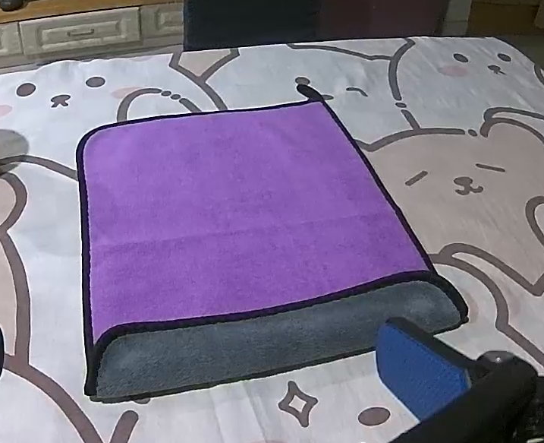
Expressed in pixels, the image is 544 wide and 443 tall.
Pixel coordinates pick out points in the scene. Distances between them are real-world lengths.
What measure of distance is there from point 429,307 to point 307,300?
10.2 centimetres

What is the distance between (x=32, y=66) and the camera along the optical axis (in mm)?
2117

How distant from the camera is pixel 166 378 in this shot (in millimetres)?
387

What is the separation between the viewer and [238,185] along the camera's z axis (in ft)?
1.820

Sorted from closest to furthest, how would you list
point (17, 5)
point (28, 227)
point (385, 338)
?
point (385, 338) → point (28, 227) → point (17, 5)

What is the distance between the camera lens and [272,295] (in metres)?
0.462

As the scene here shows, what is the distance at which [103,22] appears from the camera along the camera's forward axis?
6.880 ft

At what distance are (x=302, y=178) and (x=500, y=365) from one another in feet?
1.565

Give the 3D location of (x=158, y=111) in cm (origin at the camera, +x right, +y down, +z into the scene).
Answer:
(-13.1, -12.8, 64.0)

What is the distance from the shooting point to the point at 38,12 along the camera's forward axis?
1.995 meters

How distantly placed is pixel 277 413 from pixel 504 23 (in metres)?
2.908

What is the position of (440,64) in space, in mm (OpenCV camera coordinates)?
(254, -225, 792)

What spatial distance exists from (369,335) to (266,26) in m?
1.160

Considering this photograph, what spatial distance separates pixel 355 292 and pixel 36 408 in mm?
265

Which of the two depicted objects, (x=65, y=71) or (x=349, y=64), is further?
(x=349, y=64)

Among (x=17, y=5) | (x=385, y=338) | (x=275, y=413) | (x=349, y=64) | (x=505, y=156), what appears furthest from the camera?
(x=17, y=5)

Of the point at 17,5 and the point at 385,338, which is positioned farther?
the point at 17,5

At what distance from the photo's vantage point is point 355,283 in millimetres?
480

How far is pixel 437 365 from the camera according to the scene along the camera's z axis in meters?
0.119

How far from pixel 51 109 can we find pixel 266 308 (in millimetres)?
369

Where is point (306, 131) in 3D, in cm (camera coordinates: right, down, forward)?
(3.9, -10.0, 63.2)

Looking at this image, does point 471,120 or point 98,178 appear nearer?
point 98,178

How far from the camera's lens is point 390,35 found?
2.328m
